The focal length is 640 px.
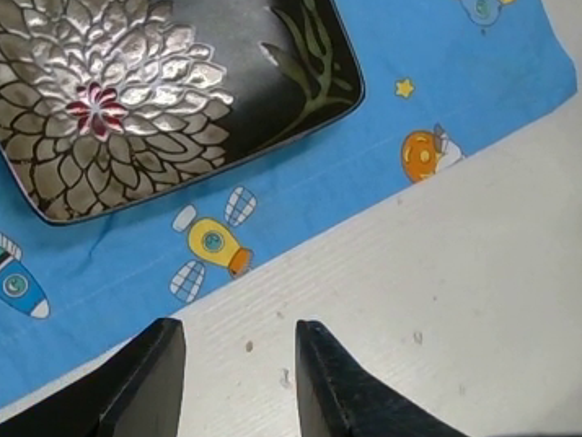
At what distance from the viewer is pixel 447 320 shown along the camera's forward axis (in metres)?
0.40

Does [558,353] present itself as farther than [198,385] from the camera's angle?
Yes

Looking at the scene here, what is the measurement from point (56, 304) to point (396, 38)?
10.12 inches

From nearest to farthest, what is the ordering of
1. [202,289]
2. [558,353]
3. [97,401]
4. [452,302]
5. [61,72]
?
[97,401]
[61,72]
[202,289]
[452,302]
[558,353]

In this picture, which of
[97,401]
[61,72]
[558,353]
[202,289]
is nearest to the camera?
[97,401]

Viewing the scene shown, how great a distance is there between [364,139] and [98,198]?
0.543 feet

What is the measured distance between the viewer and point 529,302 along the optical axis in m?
0.42

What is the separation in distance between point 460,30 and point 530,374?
0.23m

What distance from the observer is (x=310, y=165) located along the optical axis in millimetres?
371

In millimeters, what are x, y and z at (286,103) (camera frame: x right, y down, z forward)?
(-3, -62, 352)

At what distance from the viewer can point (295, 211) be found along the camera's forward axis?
36.4cm

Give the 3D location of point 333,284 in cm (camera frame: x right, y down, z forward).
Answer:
(2.4, 3.8, 36.9)

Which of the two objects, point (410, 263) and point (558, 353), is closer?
point (410, 263)

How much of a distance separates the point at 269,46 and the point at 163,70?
0.201 ft

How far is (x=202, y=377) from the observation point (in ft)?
1.08

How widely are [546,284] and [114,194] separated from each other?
11.54 inches

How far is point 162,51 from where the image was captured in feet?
1.10

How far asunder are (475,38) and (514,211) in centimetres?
11.6

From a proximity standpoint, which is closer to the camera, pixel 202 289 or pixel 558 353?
pixel 202 289

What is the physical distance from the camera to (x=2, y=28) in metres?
0.30

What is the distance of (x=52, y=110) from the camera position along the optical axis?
306 mm

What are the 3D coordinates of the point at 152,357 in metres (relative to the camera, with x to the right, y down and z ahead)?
(-0.025, 0.025, 0.112)

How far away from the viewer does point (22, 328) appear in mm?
296
